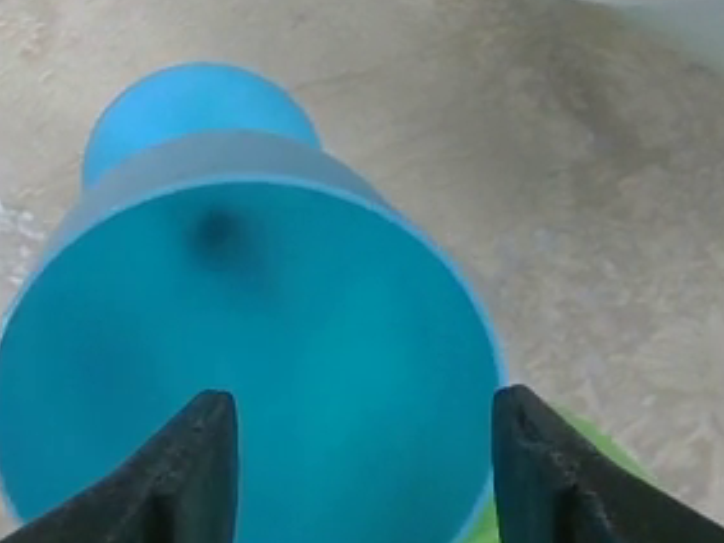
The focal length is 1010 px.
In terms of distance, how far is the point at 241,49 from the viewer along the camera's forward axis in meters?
0.305

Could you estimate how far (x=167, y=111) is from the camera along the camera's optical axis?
0.302 m

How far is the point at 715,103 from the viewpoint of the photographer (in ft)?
1.117

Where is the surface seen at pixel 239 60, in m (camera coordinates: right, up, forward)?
(-0.037, 0.064, 0.306)

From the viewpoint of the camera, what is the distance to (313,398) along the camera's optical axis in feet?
0.737

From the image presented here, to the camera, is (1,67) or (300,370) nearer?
(300,370)

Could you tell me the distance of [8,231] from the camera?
0.308m

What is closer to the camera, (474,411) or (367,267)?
(474,411)

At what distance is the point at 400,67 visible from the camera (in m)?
0.316

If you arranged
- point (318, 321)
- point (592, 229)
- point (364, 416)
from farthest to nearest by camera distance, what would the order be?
point (592, 229) → point (318, 321) → point (364, 416)

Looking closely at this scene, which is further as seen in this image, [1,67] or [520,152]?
[520,152]

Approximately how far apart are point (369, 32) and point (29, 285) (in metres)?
0.186

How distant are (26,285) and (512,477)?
0.248 feet

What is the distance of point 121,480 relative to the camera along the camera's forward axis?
10.5 centimetres

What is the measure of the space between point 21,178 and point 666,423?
0.245 metres

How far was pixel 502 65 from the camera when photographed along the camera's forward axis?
322mm

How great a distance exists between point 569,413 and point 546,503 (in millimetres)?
268

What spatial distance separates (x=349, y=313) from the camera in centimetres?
22.7

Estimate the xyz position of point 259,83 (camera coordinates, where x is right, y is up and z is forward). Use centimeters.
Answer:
(-3.1, 5.7, 30.8)

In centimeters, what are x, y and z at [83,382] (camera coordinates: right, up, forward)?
(-5.2, -2.1, 18.7)

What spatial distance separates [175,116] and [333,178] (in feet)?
0.506

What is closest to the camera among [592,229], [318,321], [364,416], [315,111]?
[364,416]

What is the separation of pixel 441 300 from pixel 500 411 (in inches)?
1.84
